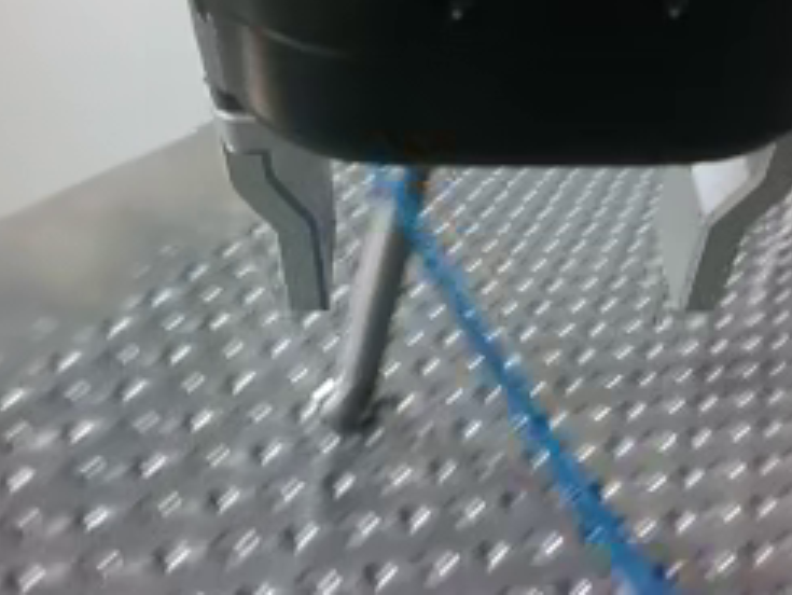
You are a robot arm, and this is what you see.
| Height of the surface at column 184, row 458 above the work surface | 0.0 in |
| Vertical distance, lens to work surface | 6.3 in |
